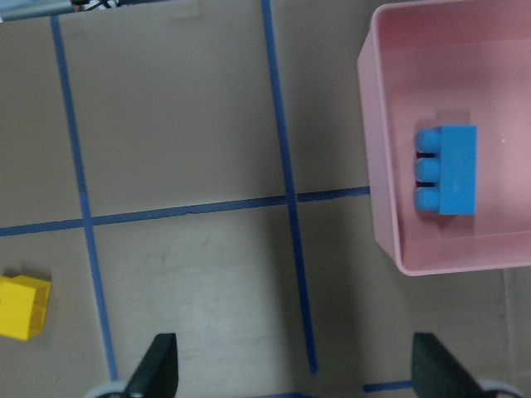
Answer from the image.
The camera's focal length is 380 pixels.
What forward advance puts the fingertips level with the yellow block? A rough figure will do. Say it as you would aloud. twenty-eight centimetres
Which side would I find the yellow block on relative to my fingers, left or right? left
